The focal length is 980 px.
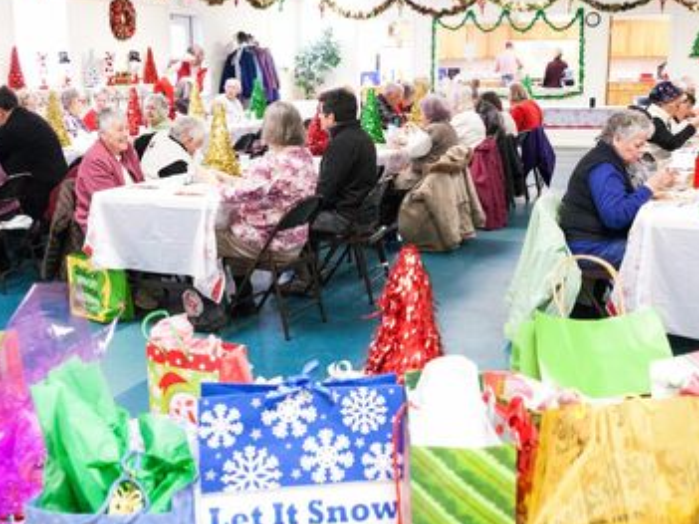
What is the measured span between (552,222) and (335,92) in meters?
2.97

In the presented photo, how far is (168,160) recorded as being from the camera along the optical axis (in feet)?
22.0

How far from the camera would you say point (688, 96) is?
8.43 metres

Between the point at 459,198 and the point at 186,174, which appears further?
the point at 459,198

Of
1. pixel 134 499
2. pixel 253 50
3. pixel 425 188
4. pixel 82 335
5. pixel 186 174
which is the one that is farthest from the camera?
pixel 253 50

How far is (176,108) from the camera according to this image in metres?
11.8

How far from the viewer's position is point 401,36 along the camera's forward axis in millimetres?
22548

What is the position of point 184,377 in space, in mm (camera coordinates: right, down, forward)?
(-330, 230, 1934)

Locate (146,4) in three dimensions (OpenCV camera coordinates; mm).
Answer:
(-3126, -3936, 15047)

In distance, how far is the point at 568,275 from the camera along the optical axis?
9.47ft

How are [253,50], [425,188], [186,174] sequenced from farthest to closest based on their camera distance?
[253,50] → [425,188] → [186,174]

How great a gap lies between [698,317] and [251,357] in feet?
6.89

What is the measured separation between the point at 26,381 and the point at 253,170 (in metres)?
3.73

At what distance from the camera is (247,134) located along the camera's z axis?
33.0ft

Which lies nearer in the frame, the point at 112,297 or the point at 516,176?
the point at 112,297

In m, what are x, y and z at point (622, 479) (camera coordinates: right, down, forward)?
(0.35, 0.28, 1.27)

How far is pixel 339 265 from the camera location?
688cm

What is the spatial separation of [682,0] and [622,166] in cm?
1270

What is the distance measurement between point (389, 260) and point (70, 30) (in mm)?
7455

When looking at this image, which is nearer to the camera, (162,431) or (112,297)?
(162,431)

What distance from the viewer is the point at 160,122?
30.8 ft

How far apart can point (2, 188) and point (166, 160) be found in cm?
110

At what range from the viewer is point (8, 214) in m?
6.54
